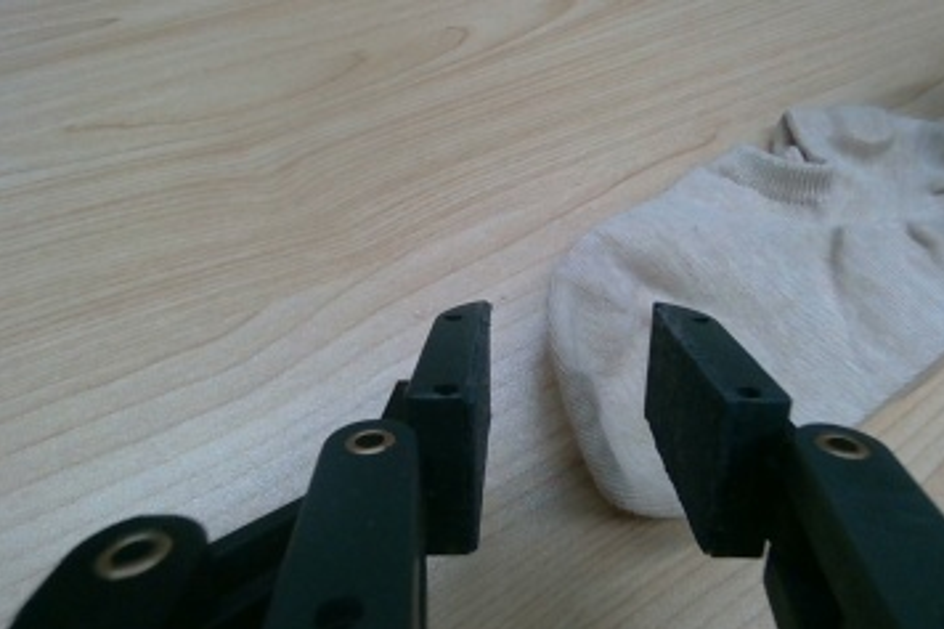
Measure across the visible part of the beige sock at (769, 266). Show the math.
Actual span ≈ 8.5 cm
Endpoints: (711, 168), (860, 419)
Span in the image = √((860 − 711)² + (419 − 168)²) = 292 px
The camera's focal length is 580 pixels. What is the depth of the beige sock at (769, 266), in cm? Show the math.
Distance = focal length × actual span / span in the image = 580 × 8.5 / 292 = 16.9 cm
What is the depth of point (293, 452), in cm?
13.2
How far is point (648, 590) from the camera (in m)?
0.121
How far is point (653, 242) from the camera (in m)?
0.147
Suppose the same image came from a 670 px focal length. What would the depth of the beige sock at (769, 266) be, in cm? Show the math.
Distance = focal length × actual span / span in the image = 670 × 8.5 / 292 = 19.5 cm
